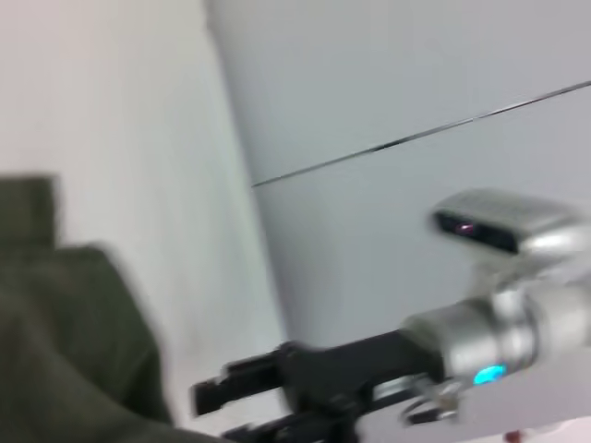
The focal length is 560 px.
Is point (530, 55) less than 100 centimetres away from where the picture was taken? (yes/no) Yes.
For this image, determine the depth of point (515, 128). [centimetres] 64.5 centimetres.
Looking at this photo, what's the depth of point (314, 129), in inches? 27.7 inches.
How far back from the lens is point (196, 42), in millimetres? 629 millimetres.
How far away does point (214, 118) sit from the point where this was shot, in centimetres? 62.9 centimetres.
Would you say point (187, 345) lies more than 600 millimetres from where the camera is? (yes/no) No.
